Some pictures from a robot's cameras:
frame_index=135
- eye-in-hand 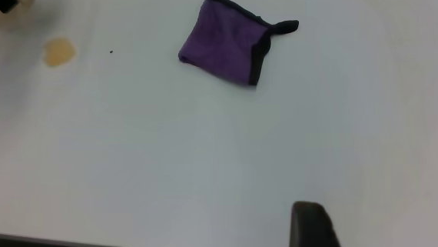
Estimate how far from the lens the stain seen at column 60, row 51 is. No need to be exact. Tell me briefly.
That's 60 cm.
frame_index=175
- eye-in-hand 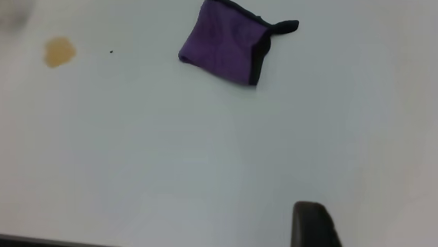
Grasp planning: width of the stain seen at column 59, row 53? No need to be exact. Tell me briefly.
About 4 cm across.
